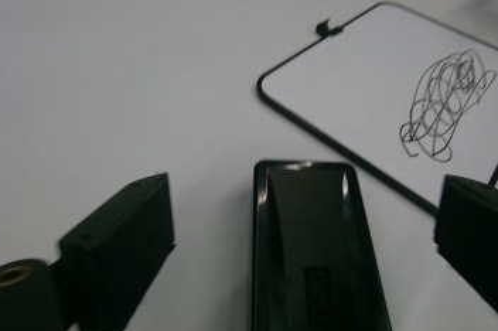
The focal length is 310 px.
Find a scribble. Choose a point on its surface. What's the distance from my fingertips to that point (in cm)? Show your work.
Where the fingertips would meet: at (303, 188), depth ≈ 11.4 cm
Scribble: at (454, 81), depth ≈ 24.3 cm
Ahead = object depth − fingertip depth = 24.3 − 11.4 = 12.9 cm
Right of the fingertips ≈ 13.2 cm
Down from the fingertips ≈ -7.7 cm
Total distance = √(ahead² + right² + down²) = √(12.9² + 13.2² + (-7.7)²) = 20.0 cm
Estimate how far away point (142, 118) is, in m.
0.19
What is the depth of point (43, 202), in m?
0.15
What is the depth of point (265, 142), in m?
0.19
